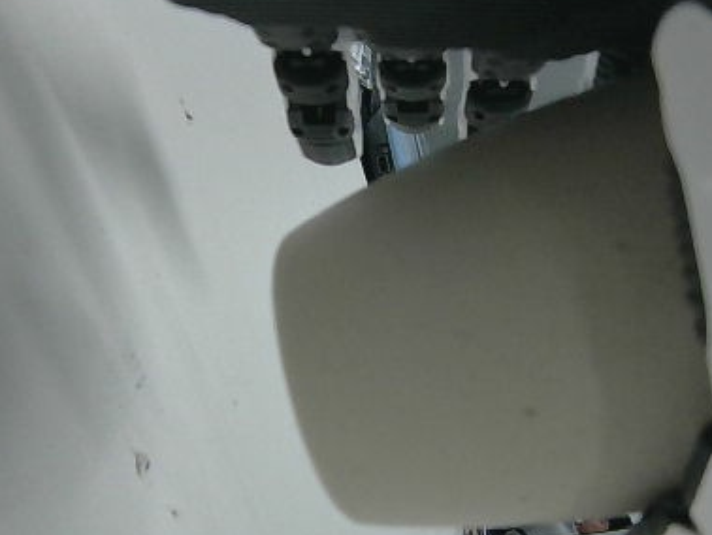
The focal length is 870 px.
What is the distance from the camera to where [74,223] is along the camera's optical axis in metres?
0.235

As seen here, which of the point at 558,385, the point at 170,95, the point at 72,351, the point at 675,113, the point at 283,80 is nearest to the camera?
the point at 675,113

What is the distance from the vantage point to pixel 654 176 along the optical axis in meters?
0.103

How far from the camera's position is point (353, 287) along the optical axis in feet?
0.384

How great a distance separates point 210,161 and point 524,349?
0.255 m

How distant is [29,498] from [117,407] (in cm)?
4.6

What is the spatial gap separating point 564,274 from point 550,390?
0.56 inches

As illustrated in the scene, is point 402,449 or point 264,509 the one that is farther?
point 264,509

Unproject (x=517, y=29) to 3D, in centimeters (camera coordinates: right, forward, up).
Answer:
(1.7, 9.2, 2.6)

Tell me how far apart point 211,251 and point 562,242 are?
0.235m

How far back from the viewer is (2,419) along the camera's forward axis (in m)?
0.190

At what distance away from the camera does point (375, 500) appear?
0.402 feet

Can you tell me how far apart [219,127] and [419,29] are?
0.276 m

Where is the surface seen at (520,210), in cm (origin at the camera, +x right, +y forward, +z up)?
(2.1, 10.8, 0.7)

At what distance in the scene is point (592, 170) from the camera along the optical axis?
0.348 ft

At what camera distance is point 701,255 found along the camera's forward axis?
0.083 metres

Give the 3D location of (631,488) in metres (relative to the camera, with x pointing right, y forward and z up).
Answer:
(0.035, 0.107, -0.028)

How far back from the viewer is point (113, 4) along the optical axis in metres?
0.286

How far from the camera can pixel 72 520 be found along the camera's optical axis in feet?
0.685

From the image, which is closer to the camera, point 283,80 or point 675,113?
point 675,113

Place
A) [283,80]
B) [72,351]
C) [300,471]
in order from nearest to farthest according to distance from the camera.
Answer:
[283,80], [72,351], [300,471]

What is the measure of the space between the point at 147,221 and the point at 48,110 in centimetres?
5.4

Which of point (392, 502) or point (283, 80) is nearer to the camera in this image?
point (392, 502)
